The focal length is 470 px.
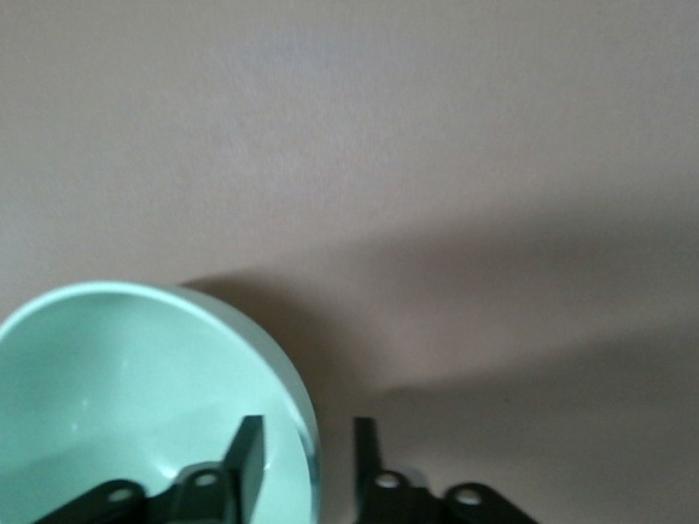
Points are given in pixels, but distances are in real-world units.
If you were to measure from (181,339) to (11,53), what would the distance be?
0.15 metres

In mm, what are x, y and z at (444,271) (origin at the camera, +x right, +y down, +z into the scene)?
(37, 4, 184)

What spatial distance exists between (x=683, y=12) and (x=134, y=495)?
0.22 m

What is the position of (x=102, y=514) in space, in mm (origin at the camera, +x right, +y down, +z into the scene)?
(-54, 56, 99)

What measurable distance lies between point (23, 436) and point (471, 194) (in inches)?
7.71

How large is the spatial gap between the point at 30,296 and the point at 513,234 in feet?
0.72

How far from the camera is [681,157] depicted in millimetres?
164

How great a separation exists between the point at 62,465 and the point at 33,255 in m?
0.10

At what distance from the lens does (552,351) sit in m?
0.18

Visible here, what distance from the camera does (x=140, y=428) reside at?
0.676 ft

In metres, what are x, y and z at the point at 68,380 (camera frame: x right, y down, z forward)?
(-0.116, 0.049, 0.187)

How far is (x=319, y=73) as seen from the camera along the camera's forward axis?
181 mm

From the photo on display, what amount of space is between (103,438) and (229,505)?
11.8cm

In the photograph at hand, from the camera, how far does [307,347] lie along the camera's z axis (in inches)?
7.81

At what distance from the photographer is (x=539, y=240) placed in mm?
176

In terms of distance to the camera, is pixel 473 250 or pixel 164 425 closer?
pixel 473 250

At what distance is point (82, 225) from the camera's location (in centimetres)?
20.9

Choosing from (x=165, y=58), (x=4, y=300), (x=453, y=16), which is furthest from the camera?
(x=4, y=300)

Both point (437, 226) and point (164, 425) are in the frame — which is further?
point (164, 425)

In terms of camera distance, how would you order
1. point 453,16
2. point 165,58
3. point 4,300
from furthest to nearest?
1. point 4,300
2. point 165,58
3. point 453,16

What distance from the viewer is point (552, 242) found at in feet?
0.58

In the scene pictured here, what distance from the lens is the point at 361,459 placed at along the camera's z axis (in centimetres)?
12.8

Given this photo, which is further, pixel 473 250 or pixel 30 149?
pixel 30 149
